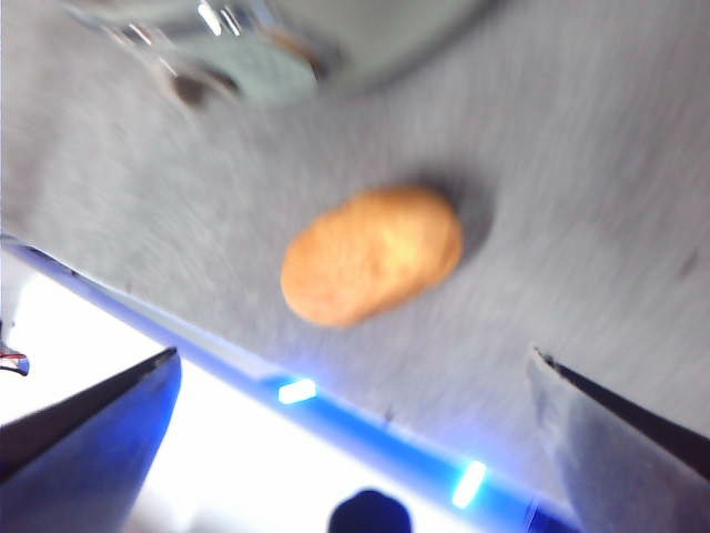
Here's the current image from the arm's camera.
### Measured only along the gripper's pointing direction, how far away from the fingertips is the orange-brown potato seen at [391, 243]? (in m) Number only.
0.110

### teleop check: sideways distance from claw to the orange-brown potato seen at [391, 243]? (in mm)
12 to the right

